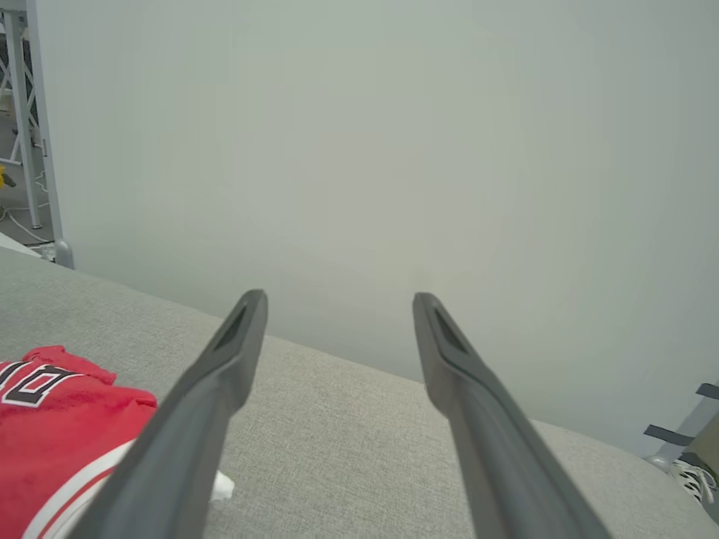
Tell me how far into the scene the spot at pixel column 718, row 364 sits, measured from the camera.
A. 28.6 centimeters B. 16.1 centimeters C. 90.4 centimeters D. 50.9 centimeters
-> D
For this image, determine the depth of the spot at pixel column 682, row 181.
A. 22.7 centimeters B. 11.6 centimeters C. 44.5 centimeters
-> C
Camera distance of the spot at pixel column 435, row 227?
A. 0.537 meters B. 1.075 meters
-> A
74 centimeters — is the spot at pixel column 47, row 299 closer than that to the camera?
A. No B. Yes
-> B
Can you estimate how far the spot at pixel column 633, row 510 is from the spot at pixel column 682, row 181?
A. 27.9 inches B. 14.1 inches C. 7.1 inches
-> B
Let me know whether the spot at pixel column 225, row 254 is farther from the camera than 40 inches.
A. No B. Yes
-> A
